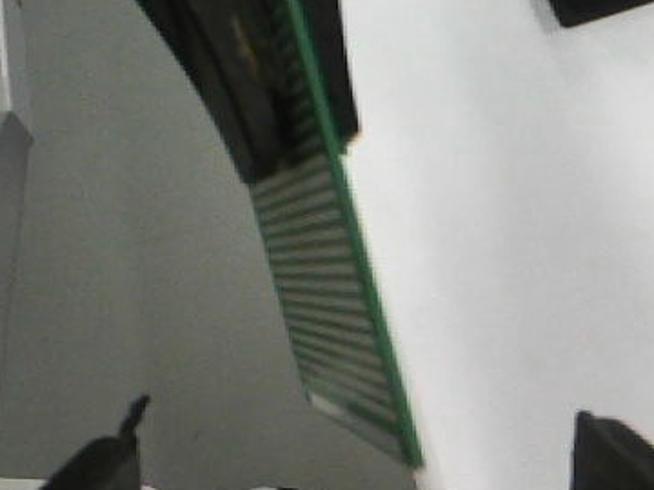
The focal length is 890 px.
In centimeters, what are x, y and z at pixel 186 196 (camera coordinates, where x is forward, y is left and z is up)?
(130.4, 20.5, 7.0)

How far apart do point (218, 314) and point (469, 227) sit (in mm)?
904

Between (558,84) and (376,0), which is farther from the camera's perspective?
(376,0)

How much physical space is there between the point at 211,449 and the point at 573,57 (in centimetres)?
85.5

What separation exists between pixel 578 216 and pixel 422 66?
3.72 inches

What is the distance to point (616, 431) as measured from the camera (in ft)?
0.353

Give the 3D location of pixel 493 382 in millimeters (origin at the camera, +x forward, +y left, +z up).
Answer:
(279, -52, -43)

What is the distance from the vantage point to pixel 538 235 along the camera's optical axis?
0.304 meters

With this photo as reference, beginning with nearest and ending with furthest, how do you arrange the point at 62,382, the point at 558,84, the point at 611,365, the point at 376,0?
the point at 611,365, the point at 558,84, the point at 376,0, the point at 62,382

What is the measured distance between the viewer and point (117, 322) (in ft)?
4.035

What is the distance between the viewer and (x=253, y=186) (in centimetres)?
16.8

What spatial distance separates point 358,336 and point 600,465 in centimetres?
4.4

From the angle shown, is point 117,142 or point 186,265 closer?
point 186,265

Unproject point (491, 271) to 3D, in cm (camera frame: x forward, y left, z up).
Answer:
(30.1, -5.6, -0.9)

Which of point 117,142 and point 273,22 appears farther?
point 117,142

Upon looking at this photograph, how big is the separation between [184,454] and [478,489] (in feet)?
2.921

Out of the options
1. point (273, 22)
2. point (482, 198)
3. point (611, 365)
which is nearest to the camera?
point (273, 22)

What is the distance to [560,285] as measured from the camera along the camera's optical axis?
29.0 cm

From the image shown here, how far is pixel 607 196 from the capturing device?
1.003 feet

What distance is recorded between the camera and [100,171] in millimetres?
1372

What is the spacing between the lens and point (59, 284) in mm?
1286

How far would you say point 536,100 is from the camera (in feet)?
1.112

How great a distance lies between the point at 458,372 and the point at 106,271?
1.053 metres
